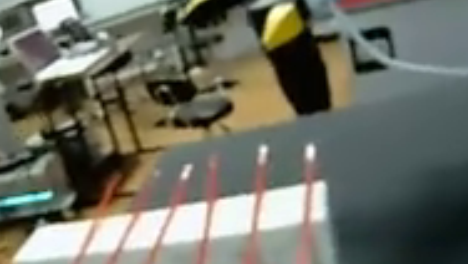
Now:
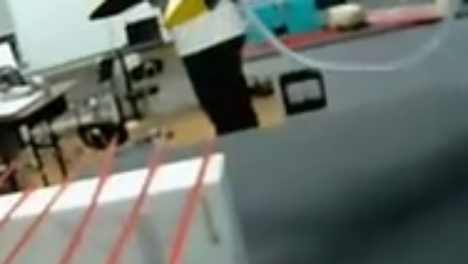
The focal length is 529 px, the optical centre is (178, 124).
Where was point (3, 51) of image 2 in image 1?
[64, 2]
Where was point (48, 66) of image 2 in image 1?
[110, 15]
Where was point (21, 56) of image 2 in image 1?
[81, 6]
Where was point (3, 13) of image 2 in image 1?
out of view
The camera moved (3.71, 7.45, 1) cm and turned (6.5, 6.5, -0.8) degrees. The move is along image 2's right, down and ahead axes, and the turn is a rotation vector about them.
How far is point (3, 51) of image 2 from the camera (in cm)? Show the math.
Same point in image 1: (64, 2)
Lens distortion: too large to triangulate
Depth ≈ 551.5 cm
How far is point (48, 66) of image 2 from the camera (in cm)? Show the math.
Same point in image 1: (110, 15)
Lens distortion: small
With the camera's turn undone = (110, 15) rotated by (-6.5, -6.5, 0.8) degrees = (51, 73)
Parallax in y = 73 - 66 = 7 px, too small to triangulate
Depth ≈ 560.3 cm
